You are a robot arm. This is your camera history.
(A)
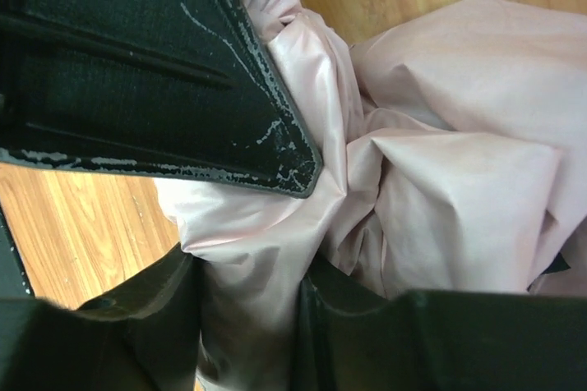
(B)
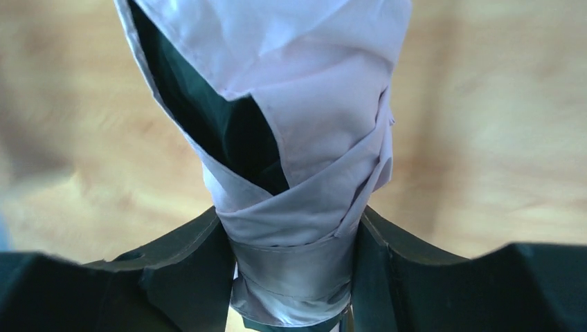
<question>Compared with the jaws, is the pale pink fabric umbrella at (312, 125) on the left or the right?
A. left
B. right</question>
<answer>B. right</answer>
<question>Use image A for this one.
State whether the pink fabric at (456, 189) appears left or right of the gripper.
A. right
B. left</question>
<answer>A. right</answer>
